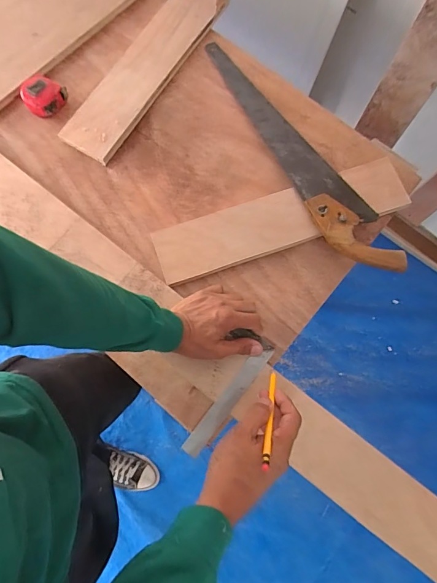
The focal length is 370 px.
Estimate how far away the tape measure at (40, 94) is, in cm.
67.3
